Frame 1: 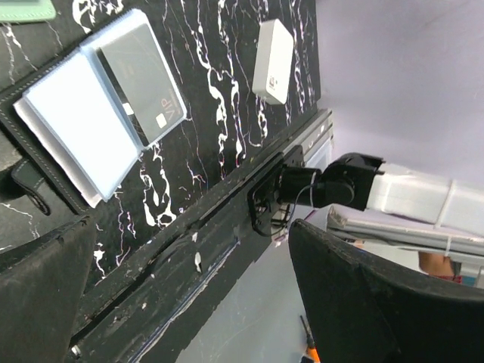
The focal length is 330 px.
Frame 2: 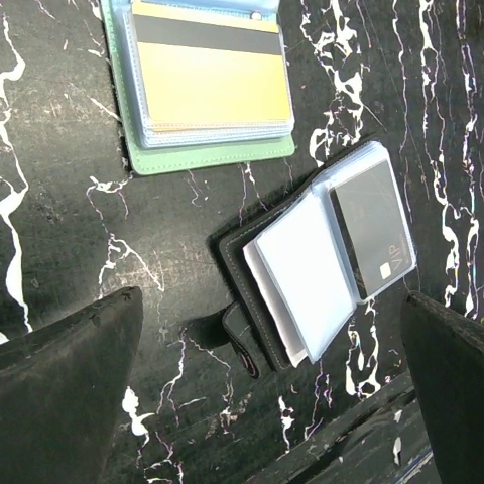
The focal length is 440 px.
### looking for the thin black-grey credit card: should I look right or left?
right

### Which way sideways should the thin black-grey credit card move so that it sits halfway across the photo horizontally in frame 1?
right

